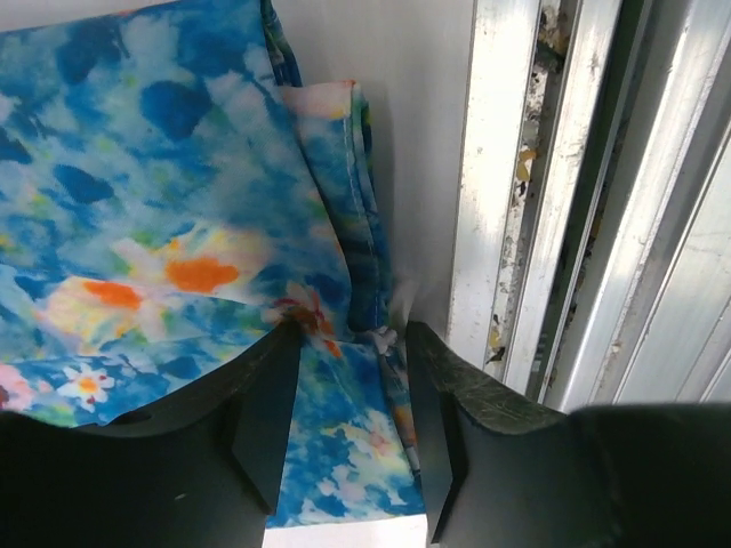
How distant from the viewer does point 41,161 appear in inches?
4.47

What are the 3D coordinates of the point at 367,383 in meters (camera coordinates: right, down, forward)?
(-0.001, 0.033, 0.145)

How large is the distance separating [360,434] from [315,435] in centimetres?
1.6

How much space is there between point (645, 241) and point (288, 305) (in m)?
0.105

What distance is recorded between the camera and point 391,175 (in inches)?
4.87

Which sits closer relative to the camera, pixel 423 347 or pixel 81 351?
pixel 423 347

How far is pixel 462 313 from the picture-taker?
150mm

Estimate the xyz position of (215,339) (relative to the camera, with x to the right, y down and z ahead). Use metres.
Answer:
(-0.050, 0.019, 0.146)

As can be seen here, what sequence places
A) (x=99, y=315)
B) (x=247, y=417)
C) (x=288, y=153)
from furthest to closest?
(x=99, y=315)
(x=288, y=153)
(x=247, y=417)

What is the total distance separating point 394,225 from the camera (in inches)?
5.21

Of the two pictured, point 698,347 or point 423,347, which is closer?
point 423,347

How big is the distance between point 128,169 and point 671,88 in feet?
0.439

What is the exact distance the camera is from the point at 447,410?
0.257 ft

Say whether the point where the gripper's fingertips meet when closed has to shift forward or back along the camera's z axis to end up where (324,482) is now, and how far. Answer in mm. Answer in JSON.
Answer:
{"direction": "forward", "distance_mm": 24}

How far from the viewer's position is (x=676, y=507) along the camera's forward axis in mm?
29

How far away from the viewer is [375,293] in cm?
13.5

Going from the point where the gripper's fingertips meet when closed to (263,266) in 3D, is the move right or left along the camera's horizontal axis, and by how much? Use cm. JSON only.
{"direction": "left", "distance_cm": 2.4}

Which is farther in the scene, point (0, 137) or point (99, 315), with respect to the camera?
point (99, 315)

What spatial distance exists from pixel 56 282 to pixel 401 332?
4.35 inches

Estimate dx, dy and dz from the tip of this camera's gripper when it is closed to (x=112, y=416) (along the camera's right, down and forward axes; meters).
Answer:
(-0.089, 0.034, 0.015)

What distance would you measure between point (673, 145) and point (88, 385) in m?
0.196

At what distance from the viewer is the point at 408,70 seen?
106mm

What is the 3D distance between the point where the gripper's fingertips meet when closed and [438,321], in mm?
30

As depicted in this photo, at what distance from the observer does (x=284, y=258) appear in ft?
0.414

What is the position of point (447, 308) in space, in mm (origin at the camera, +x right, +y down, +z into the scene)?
(26, 9, 149)

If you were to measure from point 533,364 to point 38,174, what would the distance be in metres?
0.171

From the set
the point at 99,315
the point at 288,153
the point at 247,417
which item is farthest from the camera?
the point at 99,315
